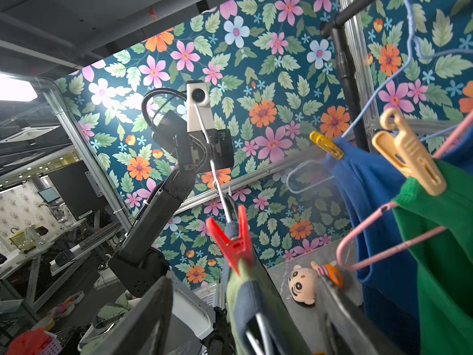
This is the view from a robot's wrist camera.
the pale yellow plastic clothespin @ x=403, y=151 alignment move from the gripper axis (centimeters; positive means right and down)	11.1, -4.0
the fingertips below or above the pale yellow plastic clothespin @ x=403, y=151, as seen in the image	below
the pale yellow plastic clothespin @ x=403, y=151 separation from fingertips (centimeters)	13.5
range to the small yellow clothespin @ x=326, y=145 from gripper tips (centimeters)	22.4
